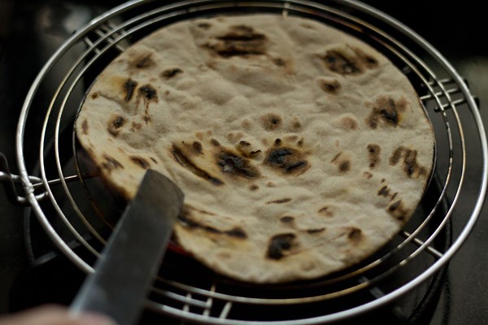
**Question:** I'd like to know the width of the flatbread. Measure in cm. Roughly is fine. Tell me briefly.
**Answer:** About 17 centimetres.

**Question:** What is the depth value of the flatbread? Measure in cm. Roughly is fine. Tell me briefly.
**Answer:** About 45 centimetres from the camera.

